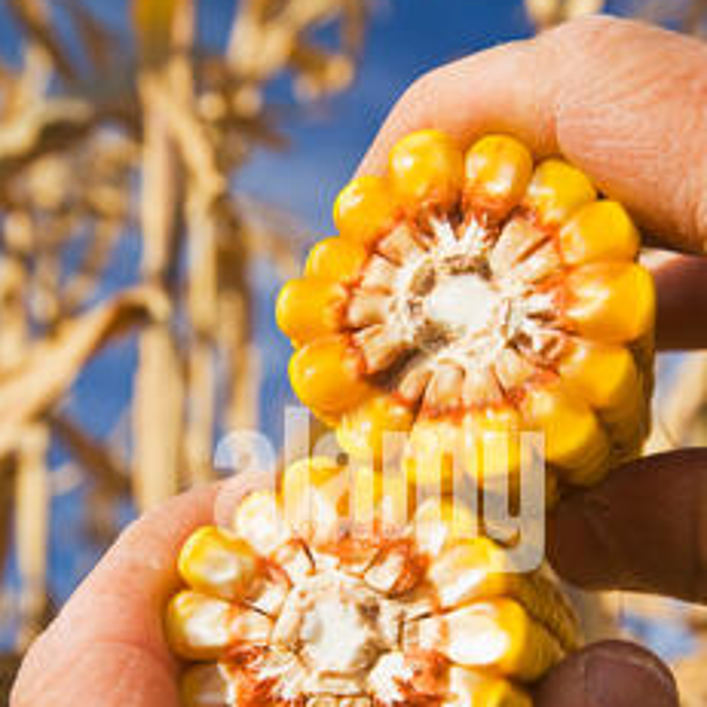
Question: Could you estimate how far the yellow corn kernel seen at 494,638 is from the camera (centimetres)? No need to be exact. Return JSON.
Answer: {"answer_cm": 21}

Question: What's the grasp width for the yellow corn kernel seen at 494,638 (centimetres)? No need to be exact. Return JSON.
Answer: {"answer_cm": 1}

